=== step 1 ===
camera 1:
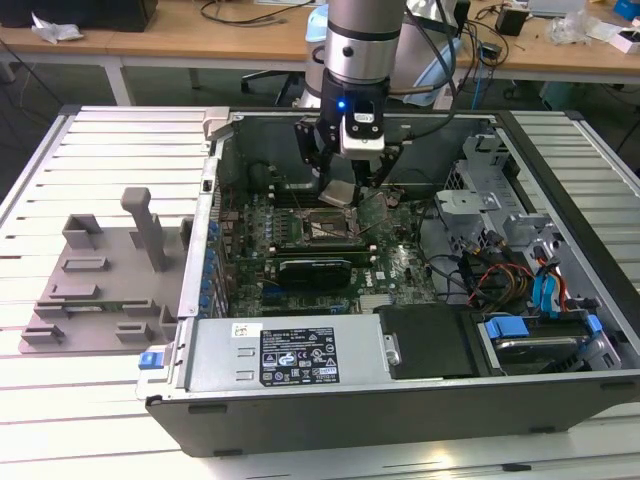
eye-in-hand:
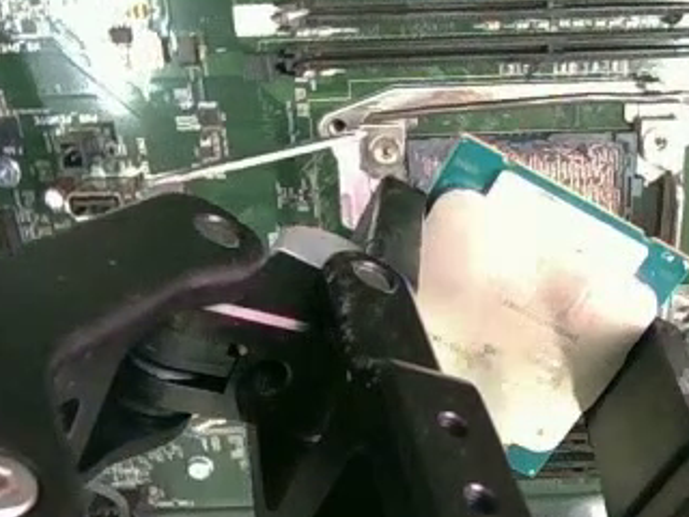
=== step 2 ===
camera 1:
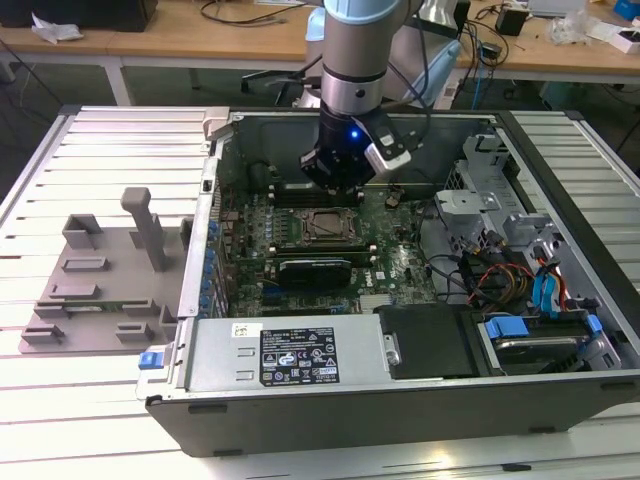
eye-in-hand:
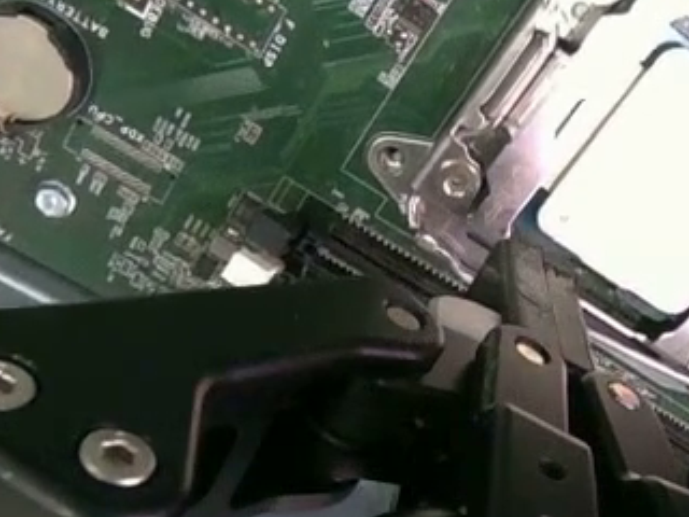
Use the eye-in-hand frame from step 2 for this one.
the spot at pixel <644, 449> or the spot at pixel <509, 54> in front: the spot at pixel <644, 449>
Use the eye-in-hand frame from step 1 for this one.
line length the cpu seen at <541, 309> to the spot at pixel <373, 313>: 4.7 cm
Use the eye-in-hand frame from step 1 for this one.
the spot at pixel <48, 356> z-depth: 7.8 cm
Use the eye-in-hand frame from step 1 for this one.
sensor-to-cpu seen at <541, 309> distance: 14.1 cm
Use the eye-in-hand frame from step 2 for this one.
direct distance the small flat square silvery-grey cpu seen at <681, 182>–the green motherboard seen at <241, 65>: 8.7 cm
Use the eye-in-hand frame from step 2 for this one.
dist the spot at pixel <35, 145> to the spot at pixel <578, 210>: 11.0 cm
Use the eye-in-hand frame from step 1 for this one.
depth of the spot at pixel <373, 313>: 10.4 cm
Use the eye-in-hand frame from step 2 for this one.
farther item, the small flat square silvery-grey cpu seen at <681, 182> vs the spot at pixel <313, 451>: the small flat square silvery-grey cpu seen at <681, 182>
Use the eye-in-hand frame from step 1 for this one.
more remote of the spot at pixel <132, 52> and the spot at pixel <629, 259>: the spot at pixel <132, 52>
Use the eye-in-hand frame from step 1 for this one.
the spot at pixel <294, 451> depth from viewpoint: 10.7 cm
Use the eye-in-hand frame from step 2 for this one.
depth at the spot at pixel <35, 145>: 18.4 cm
